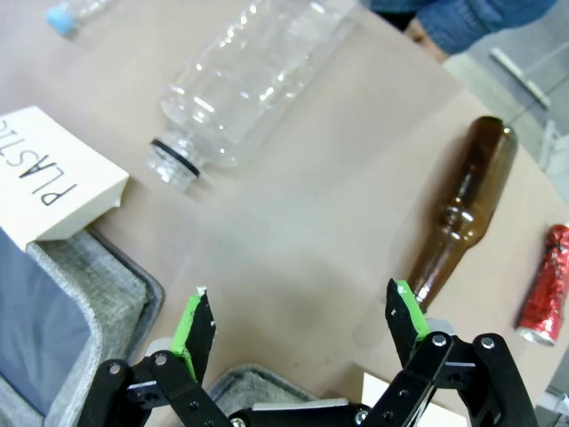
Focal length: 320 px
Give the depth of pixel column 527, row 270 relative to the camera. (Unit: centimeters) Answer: That's 23.5 centimeters.
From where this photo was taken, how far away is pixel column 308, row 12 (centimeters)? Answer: About 21.9 centimeters from the camera.
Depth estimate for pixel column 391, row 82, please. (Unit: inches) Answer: I'd estimate 9.3 inches.
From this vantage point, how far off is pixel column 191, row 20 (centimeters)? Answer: It's 21.8 centimeters away.
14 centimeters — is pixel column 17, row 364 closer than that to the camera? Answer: nope
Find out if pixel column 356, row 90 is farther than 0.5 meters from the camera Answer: nope
